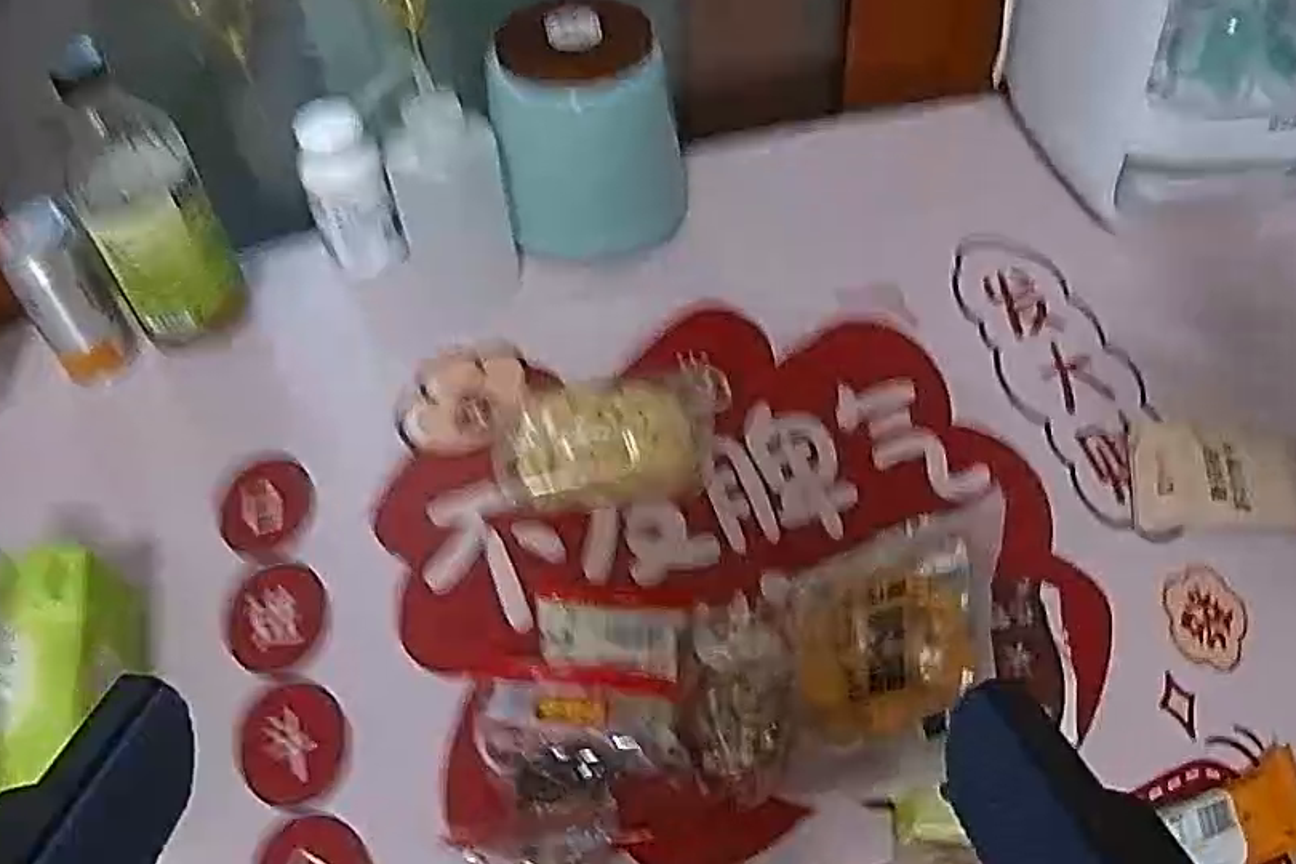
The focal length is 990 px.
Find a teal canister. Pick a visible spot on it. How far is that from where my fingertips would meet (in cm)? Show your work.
Where the fingertips would meet: pixel (556, 673), depth ~ 13.1 cm
Teal canister: pixel (578, 82), depth ~ 49.5 cm
Forward = object depth - fingertip depth = 49.5 - 13.1 = 36.4 cm
Right of the fingertips ~ 1.1 cm
Down from the fingertips ~ -21.0 cm
Distance = sqrt(forward**2 + right**2 + down**2) = sqrt(36.4**2 + 1.1**2 + (-21.0)**2) = 42.0 cm
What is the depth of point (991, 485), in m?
0.466
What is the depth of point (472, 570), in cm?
47.1
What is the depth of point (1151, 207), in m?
0.550
